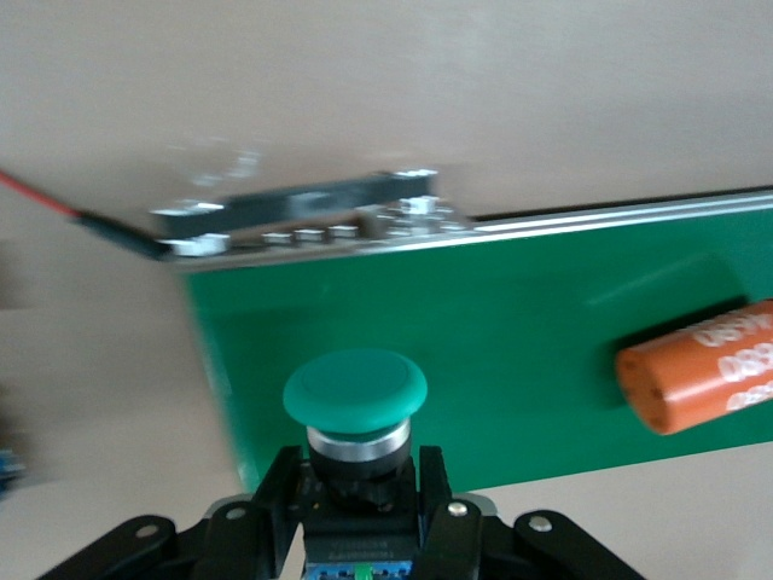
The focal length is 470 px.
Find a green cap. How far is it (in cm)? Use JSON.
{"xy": [360, 389], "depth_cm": 12.9}
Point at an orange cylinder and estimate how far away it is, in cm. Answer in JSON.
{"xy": [704, 371], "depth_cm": 21.4}
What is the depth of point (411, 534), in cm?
12.5
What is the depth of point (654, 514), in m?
0.404
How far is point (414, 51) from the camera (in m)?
0.236
